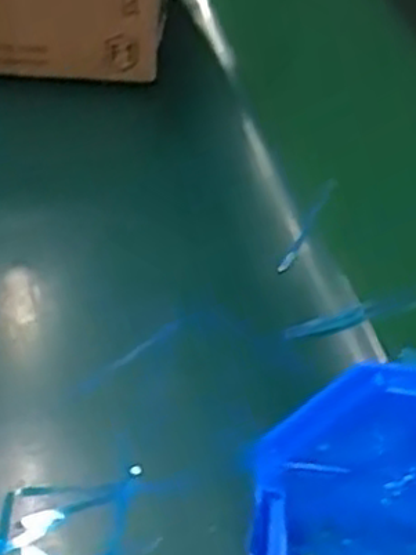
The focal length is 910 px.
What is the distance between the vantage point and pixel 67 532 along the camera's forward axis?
0.280 meters

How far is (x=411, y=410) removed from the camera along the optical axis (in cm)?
24.8

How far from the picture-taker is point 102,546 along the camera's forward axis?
279 millimetres

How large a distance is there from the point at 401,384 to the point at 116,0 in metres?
0.318

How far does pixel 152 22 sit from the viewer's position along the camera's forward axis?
49.2cm

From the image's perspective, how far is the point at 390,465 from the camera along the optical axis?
0.850 feet

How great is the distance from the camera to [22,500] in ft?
0.946

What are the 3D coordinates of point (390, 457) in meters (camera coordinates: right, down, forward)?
(0.051, 0.051, 0.258)

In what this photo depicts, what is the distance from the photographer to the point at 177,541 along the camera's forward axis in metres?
0.284

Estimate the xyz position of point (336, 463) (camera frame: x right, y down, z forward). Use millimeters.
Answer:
(37, 53, 261)

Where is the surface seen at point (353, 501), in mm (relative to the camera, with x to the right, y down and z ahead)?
(42, 66, 265)

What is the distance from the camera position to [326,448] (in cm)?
25.9

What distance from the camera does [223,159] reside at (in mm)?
458

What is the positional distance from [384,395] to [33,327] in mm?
153

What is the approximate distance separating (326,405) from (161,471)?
0.079m
